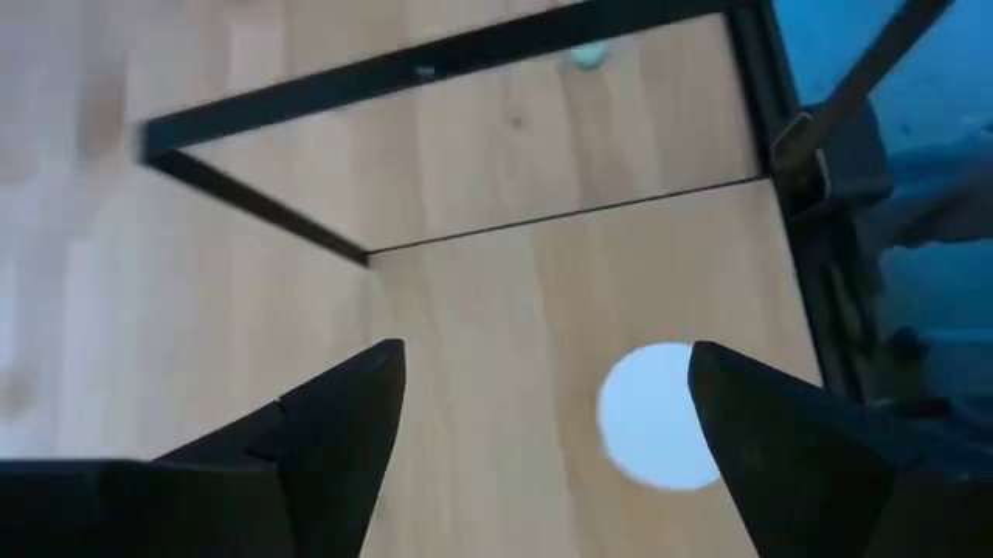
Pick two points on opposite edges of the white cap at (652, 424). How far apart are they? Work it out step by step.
Actual size ≈ 4.3 cm
Edge pixels: (636, 349), (667, 488)
Size in the image = √((667 - 636)² + (488 - 349)²) = 142 px
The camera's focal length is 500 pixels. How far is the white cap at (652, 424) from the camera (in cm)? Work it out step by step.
Distance = focal length × actual size / size in the image = 500 × 4.3 / 142 = 15.1 cm
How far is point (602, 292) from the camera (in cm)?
23.3
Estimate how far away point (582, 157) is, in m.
0.295
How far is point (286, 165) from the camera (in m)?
0.342
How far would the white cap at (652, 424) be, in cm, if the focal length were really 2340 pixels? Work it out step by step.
Distance = focal length × actual size / size in the image = 2340 × 4.3 / 142 = 70.9 cm
